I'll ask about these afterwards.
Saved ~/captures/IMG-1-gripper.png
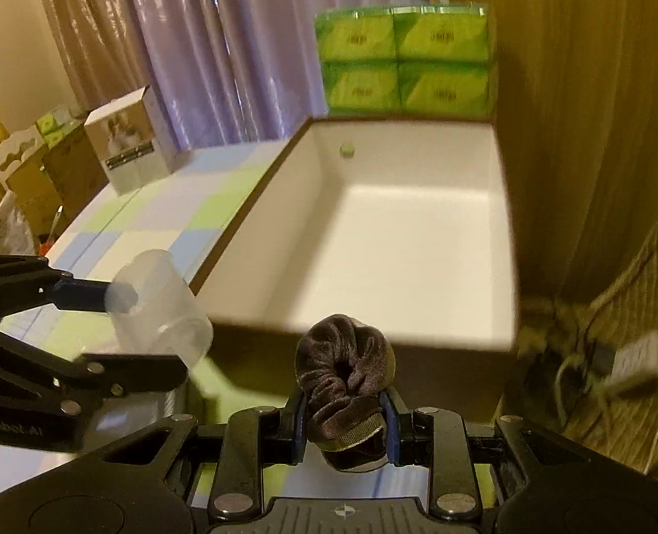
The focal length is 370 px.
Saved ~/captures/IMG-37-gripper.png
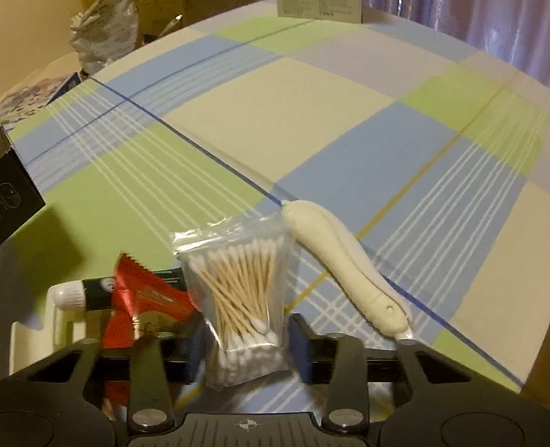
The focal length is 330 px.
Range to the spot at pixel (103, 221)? 21.7 cm.
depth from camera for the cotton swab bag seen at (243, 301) 14.0 cm.
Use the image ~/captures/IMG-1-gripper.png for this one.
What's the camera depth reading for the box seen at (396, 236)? 46.7 cm.
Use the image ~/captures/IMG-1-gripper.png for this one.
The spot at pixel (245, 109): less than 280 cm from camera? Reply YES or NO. YES.
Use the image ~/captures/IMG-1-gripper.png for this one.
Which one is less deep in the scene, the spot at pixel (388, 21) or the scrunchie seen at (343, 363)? The scrunchie seen at (343, 363).
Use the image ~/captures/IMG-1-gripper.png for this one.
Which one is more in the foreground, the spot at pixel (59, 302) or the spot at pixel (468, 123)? The spot at pixel (59, 302).
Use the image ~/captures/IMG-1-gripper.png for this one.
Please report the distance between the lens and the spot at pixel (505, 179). 33.8 cm.
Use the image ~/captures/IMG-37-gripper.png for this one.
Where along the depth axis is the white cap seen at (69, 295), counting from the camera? 14.7 cm.
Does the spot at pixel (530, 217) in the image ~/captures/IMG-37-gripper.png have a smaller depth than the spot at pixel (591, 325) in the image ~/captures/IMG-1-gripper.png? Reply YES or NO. YES.
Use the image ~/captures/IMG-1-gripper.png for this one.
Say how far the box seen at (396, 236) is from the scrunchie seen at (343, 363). 34.9 cm.
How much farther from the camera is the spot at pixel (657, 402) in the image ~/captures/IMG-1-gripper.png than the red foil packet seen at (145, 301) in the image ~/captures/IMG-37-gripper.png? 33.6 cm.
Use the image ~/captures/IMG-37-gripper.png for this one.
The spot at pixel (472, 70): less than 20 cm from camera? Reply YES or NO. NO.
